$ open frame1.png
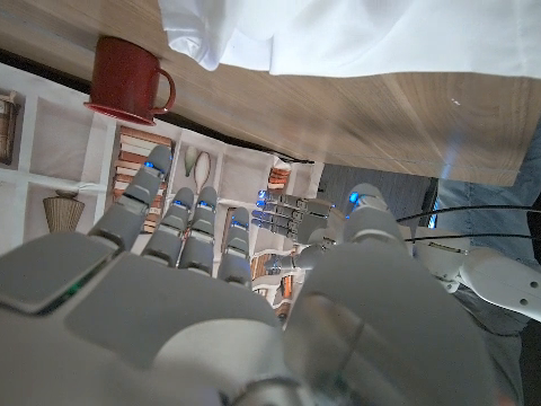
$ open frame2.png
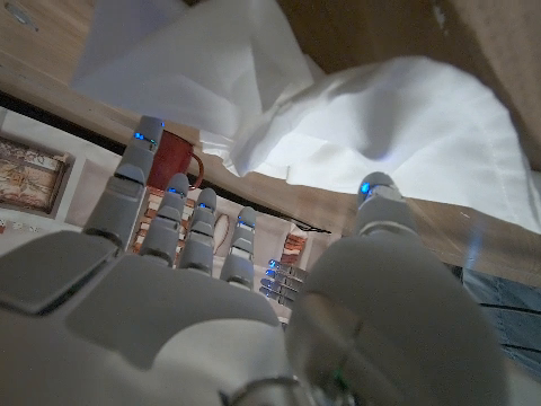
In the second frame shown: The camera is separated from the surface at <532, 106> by 13 cm.
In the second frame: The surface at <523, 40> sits 10 cm from the camera.
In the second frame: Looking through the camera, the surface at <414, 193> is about 22 cm away.
